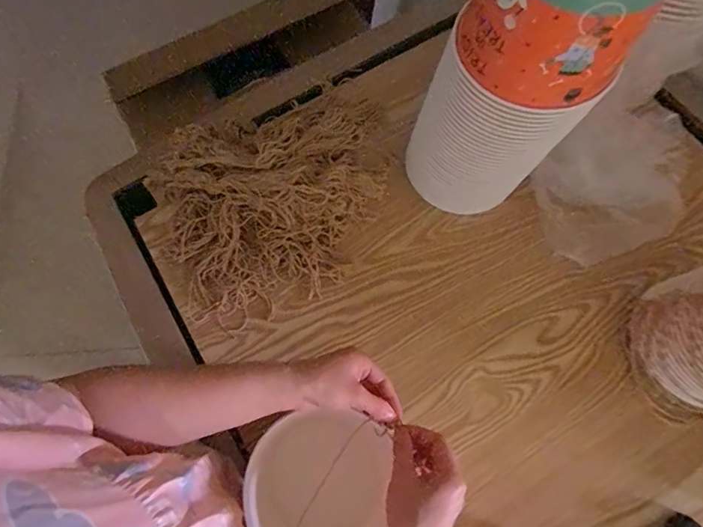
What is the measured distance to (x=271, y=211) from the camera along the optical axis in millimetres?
634

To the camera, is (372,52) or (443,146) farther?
(372,52)

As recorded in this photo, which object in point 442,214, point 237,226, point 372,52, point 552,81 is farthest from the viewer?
point 372,52

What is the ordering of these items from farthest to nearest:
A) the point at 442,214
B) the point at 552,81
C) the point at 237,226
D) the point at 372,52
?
the point at 372,52
the point at 442,214
the point at 237,226
the point at 552,81

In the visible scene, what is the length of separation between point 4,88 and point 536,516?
70.4 cm

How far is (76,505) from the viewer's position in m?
0.265

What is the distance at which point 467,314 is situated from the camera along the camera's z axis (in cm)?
66.8

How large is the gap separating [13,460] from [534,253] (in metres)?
0.638

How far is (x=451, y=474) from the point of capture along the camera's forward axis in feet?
1.453

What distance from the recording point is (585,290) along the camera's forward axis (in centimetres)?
68.8

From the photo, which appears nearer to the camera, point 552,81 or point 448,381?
point 552,81

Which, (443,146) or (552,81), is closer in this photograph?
(552,81)

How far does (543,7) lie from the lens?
38.0 centimetres

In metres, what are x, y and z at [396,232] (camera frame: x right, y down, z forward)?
(0.061, -0.047, 0.690)

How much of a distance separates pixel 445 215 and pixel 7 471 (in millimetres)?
591

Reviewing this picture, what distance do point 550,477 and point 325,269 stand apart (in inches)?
14.47

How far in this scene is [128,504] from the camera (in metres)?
0.295

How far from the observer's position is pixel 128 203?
2.197 ft

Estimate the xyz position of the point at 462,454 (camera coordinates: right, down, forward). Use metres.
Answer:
(0.130, 0.230, 0.619)

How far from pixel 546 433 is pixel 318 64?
2.056ft

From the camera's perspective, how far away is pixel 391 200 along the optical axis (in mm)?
697

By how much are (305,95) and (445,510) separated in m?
0.596

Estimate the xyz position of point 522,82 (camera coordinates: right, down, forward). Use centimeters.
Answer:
(15.2, -16.6, 44.5)
